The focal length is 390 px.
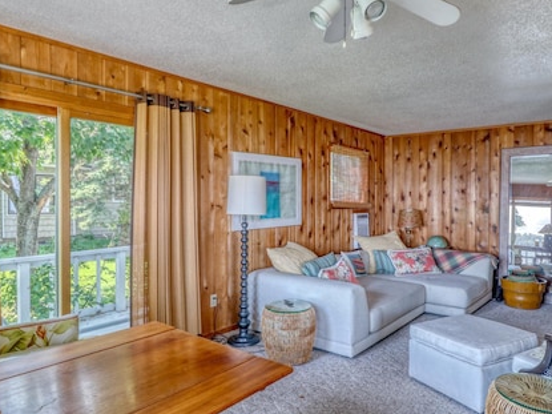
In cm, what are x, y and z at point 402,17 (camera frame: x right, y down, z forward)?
(72, -107, 219)

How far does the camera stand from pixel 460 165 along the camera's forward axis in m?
5.50

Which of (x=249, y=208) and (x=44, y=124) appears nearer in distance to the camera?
(x=44, y=124)

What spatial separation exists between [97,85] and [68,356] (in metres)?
2.04

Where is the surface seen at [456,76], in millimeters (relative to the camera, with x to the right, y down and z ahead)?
(1519, -1089, 3176)

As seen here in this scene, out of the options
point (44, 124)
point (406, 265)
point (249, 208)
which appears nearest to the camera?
point (44, 124)

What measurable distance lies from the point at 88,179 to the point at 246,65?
1483 mm

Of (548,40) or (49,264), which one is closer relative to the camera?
(548,40)

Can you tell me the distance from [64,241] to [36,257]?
0.20 meters

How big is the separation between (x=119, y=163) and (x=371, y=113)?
2904 mm

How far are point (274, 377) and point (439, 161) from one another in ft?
16.7

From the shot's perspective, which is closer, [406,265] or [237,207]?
[237,207]

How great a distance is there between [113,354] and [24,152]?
70.7 inches

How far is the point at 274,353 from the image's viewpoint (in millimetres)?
3141

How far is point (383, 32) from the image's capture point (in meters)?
2.40

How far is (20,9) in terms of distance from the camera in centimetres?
231

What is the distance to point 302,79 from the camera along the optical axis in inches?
134

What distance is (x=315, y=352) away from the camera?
11.1 ft

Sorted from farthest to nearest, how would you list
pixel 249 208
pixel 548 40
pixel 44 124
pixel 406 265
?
pixel 406 265 > pixel 249 208 > pixel 44 124 > pixel 548 40

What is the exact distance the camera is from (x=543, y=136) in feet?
15.9

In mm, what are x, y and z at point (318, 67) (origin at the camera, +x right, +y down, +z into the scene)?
(345, -1100, 3084)

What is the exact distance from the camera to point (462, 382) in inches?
95.8

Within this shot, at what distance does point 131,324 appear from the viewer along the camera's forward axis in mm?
3165
